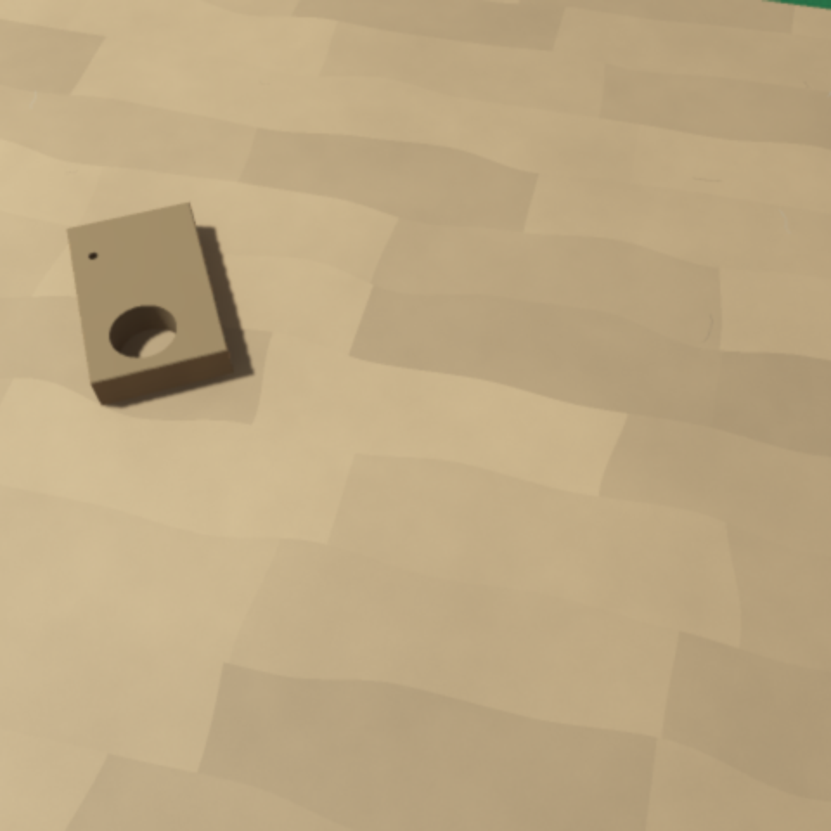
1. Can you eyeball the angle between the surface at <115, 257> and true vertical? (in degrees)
90°
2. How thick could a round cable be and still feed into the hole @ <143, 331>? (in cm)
2.6 cm
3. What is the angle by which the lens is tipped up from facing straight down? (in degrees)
33°
